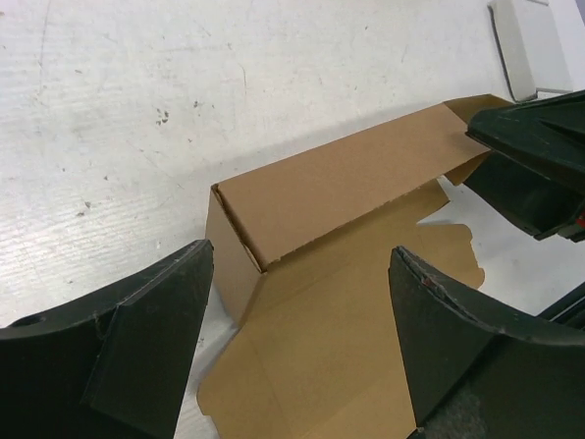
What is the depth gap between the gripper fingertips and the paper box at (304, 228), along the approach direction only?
Around 0.028 metres
